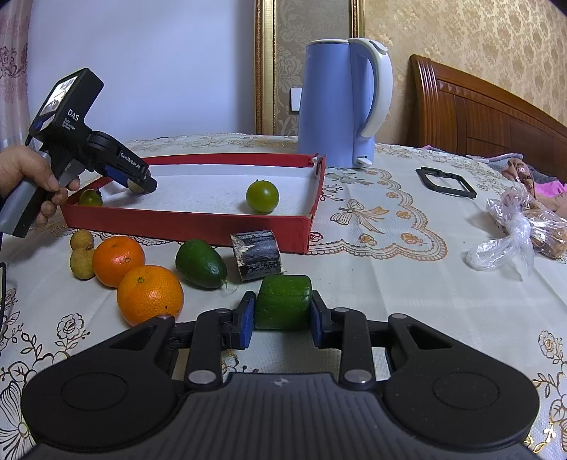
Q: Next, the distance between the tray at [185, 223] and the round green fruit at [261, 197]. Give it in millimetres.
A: 84 mm
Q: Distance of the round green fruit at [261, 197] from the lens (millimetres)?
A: 270 mm
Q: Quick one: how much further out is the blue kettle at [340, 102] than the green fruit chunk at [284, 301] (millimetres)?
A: 261 mm
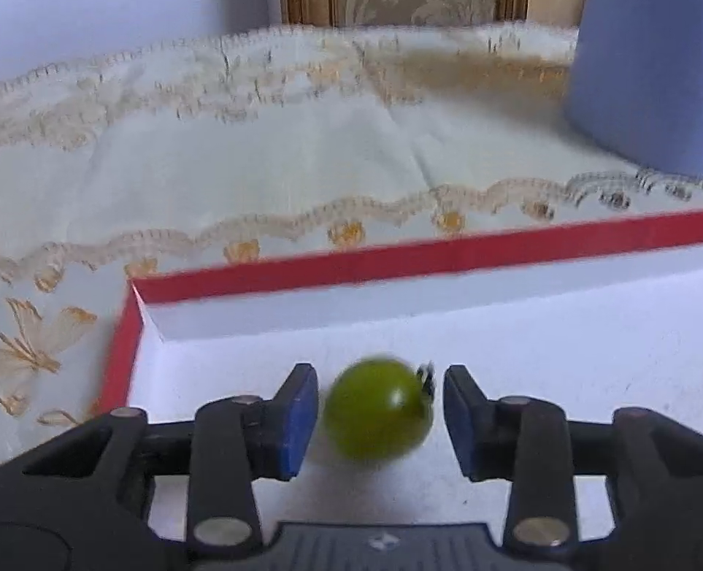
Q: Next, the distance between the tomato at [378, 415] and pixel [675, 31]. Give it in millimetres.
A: 279 mm
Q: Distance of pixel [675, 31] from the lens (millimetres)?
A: 252 mm
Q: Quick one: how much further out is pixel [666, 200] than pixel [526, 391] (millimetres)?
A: 91 mm
